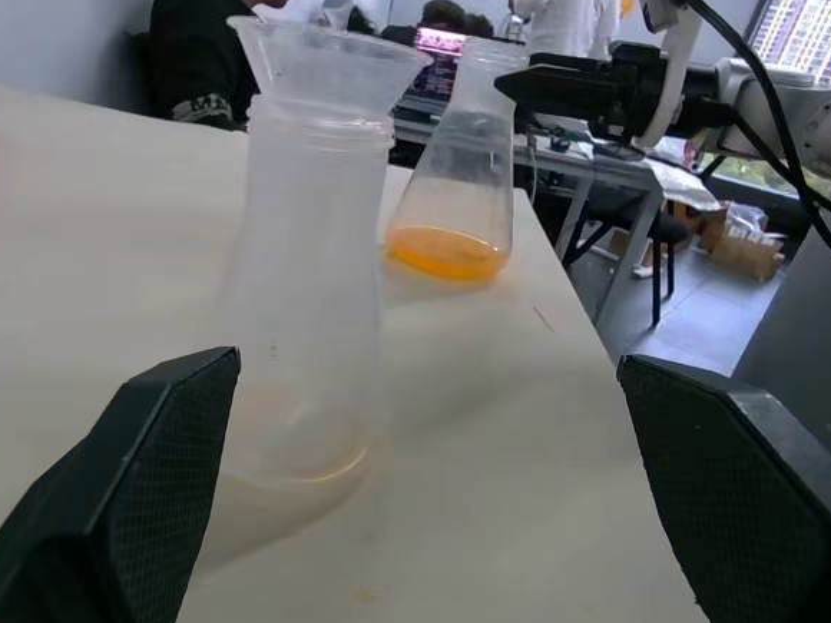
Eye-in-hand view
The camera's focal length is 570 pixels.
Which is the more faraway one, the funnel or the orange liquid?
The orange liquid is the more distant one.
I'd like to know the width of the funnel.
It's about 2.0 cm across.
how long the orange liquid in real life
around 9.2 cm
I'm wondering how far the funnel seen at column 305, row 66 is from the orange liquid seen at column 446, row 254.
Somewhere around 28.9 cm.
